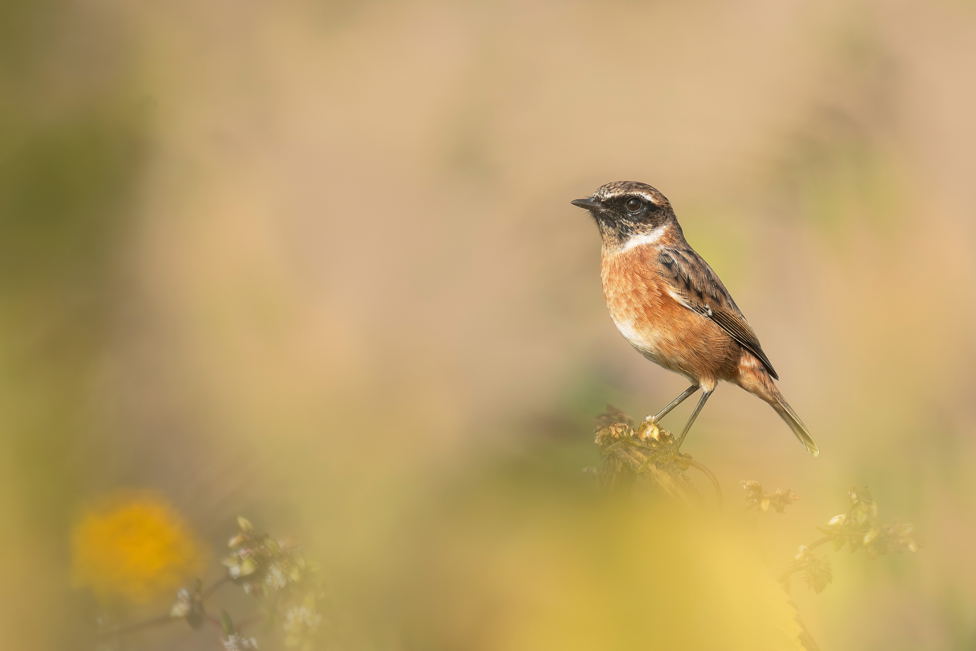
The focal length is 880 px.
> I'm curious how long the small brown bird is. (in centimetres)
12.0
